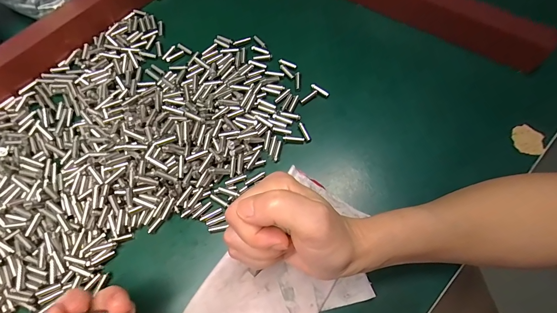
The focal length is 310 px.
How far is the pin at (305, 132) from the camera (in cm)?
30.7
